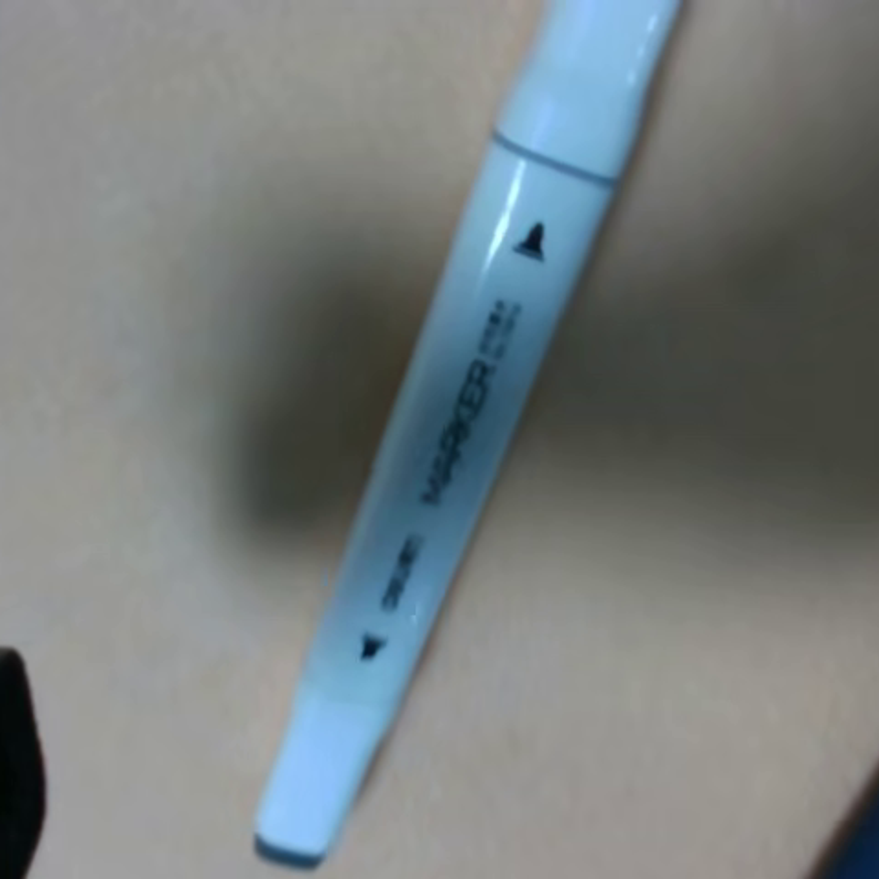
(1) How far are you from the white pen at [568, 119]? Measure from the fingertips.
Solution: ~69 mm
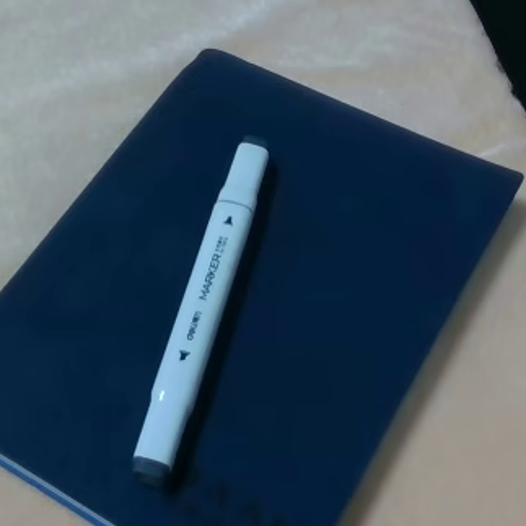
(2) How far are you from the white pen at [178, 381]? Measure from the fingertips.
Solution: ~223 mm
